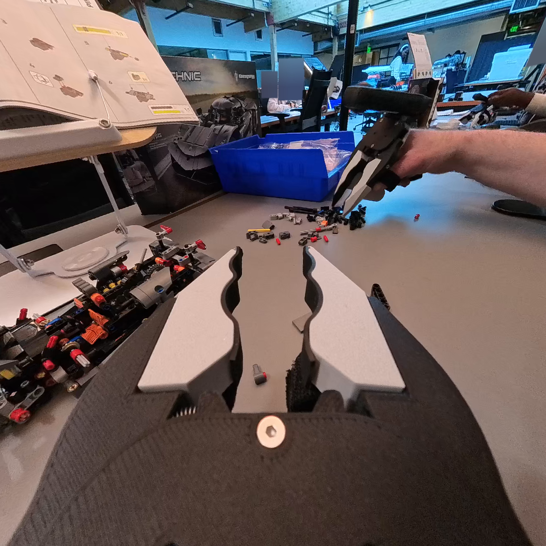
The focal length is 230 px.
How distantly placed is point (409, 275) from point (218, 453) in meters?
0.29

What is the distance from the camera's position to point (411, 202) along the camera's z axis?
1.445 ft

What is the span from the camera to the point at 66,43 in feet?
0.97

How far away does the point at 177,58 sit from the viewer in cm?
42.9

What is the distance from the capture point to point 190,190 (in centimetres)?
52.9

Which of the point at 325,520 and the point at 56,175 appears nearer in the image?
the point at 325,520

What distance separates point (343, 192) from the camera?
1.403 feet

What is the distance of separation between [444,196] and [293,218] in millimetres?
303

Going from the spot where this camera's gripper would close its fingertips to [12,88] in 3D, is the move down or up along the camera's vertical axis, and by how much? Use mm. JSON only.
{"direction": "up", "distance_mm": 169}

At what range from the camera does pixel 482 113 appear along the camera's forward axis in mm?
1325

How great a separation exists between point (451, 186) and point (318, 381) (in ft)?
1.94

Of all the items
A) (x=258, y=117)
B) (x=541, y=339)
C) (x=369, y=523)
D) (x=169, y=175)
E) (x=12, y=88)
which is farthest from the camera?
(x=258, y=117)

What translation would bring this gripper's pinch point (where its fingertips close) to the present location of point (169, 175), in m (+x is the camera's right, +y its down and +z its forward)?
(-0.217, -0.188, 0.329)

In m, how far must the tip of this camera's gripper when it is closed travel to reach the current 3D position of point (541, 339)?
0.24

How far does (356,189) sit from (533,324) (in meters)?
0.27

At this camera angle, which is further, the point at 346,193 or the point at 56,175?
the point at 56,175

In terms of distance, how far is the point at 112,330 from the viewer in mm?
222

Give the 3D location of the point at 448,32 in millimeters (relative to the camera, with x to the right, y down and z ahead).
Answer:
(3689, -5059, 4820)

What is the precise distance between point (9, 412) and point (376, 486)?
0.826ft

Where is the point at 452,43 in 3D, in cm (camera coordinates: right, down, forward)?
(379.6, -483.4, 483.4)

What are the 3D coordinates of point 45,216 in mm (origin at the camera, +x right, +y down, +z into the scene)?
(-869, -215, 875)

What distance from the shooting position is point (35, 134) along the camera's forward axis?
23.8cm

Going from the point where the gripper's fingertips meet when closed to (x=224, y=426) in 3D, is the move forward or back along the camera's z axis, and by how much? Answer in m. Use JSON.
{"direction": "back", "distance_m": 0.102}

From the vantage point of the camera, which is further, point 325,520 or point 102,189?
point 102,189

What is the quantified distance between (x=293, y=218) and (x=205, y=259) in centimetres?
20.0

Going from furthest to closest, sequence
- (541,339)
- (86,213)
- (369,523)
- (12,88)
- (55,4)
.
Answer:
1. (86,213)
2. (55,4)
3. (12,88)
4. (541,339)
5. (369,523)

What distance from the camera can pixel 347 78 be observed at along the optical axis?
50.77 inches
